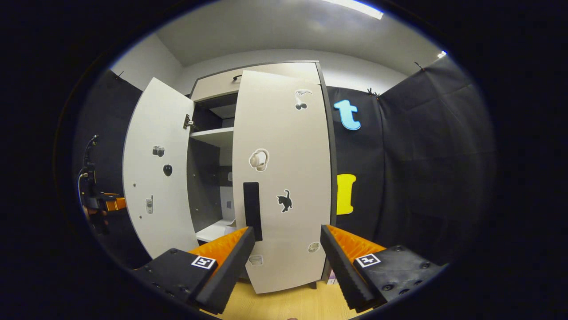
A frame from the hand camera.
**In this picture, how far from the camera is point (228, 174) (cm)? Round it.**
71 cm.

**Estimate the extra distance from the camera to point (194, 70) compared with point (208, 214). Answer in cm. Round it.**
42 cm.

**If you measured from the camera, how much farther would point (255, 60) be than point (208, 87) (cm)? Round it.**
60 cm.

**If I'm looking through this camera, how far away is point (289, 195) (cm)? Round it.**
36 cm.

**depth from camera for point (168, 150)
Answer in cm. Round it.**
33 cm.

